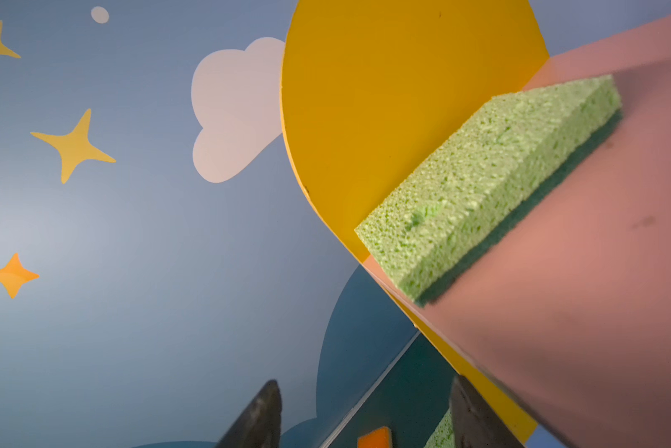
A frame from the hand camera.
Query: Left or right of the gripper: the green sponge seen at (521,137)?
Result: Right
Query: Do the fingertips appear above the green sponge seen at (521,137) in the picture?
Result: No
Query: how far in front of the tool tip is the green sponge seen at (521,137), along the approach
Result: About 6 centimetres
